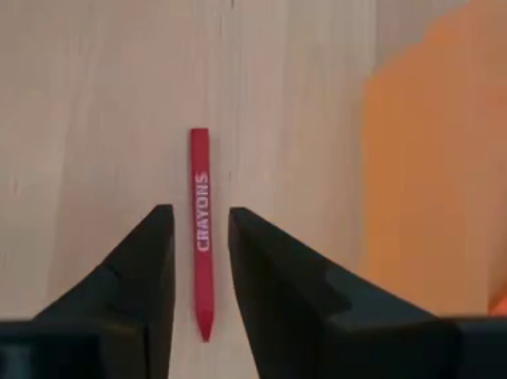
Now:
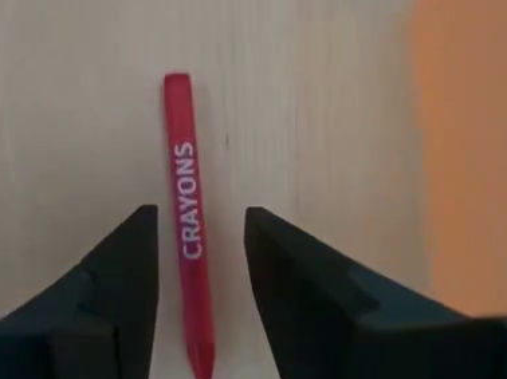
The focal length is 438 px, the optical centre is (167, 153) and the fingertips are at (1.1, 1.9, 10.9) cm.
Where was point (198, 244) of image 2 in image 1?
[207, 242]
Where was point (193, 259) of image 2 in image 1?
[203, 251]
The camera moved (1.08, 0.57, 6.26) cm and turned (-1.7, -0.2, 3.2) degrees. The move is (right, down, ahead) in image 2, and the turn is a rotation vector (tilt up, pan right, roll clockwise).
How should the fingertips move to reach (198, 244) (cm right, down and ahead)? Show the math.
In image 1: (207, 242)
Lens distortion: small
Corrected for the turn = (207, 242) rotated by (1.7, 0.2, -3.2) degrees = (213, 226)
Shift in y = 226 - 244 = -18 px
Pixels from centre = 226 - 153 = 73 px
Depth = (focal length * move down - pixels from centre * move ahead) / shift = (438 * 0.57 - 73 * 6.26) / (-18) = (249.66 - 456.98) / (-18) = -207.32 / (-18) = 11.5 cm
Right of the camera = (x - centre x) * depth / focal length = (198 - 167) * 11.5 / 438 = 0.8 cm
Down from the camera = (y - centre y) * depth / focal length = (244 - 153) * 11.5 / 438 = 2.4 cm
Offset = (right, down, depth) - fingertips = (0.8, 2.4, 11.5) - (1.1, 1.9, 10.9) = (-0.3, 0.5, 0.6) cm
Between the fingers? yes
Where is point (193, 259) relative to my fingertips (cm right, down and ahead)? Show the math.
In image 1: (203, 251)
Lens distortion: small
Corrected for the turn = (203, 251) rotated by (1.7, 0.2, -3.2) degrees = (209, 235)
Shift in y = 235 - 259 = -24 px
Pixels from centre = 235 - 153 = 82 px
Depth = (focal length * move down - pixels from centre * move ahead) / shift = (438 * 0.57 - 82 * 6.26) / (-24) = (249.66 - 513.32) / (-24) = -263.66 / (-24) = 11.0 cm
Right of the camera = (x - centre x) * depth / focal length = (193 - 167) * 11.0 / 438 = 0.7 cm
Down from the camera = (y - centre y) * depth / focal length = (259 - 153) * 11.0 / 438 = 2.7 cm
Offset = (right, down, depth) - fingertips = (0.7, 2.7, 11.0) - (1.1, 1.9, 10.9) = (-0.4, 0.8, 0.1) cm
Between the fingers? yes
